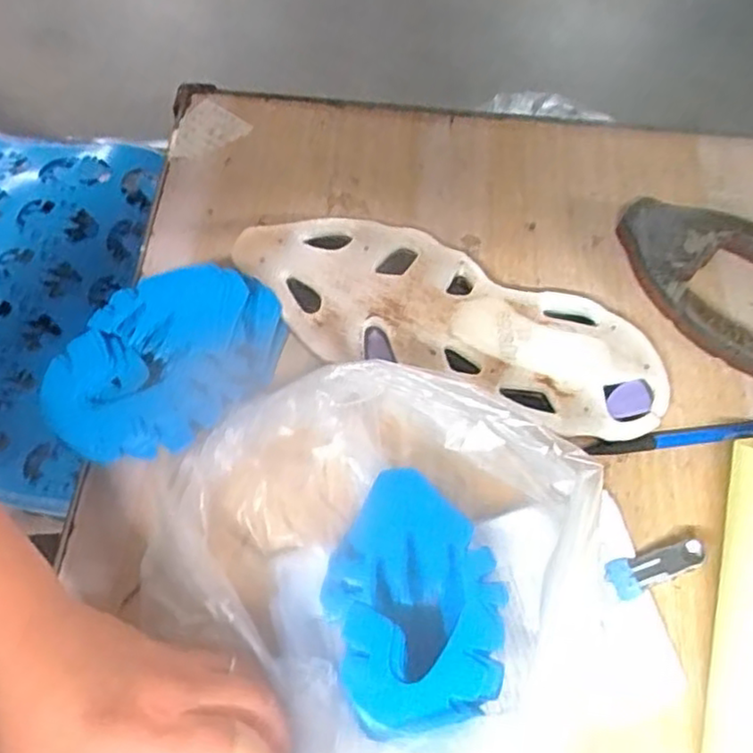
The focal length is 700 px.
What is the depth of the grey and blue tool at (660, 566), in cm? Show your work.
Edges: (606, 582), (705, 554)
Physical span across the line of sight ≈ 5.8 cm
Span in the image = √((705 - 606)² + (582 - 554)²) = 103 px
Distance = focal length × physical span / span in the image = 700 × 5.8 / 103 = 39.4 cm
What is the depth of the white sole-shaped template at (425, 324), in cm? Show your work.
Edges: (230, 251), (669, 388)
Physical span across the line of sight ≈ 30.2 cm
Span in the image = √((669 - 230)² + (388 - 251)²) = 460 px
Distance = focal length × physical span / span in the image = 700 × 30.2 / 460 = 46.0 cm
